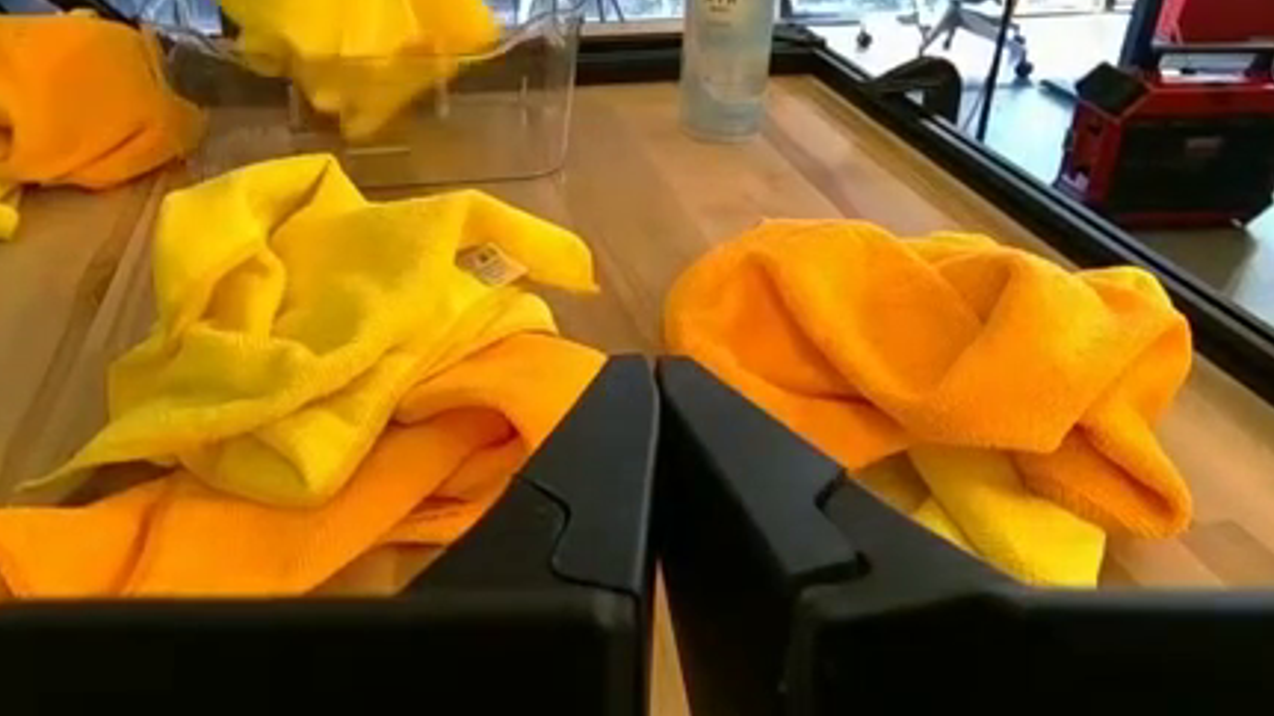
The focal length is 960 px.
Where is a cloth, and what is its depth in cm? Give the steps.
Location: (982, 362)
Edge pixels: (666, 337), (1157, 441)
Apparent span = sqrt((1157 - 666)^2 + (441 - 337)^2) = 502 px
Real span: about 17.5 cm
Distance from the camera = focal length * real span / apparent span = 960 * 17.5 / 502 = 33.5 cm
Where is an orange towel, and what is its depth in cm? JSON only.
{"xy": [36, 102], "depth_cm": 55.2}
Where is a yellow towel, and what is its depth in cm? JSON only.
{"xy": [353, 4], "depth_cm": 51.8}
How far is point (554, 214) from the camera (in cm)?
55.9
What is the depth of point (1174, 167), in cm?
245.3
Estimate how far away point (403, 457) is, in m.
0.32
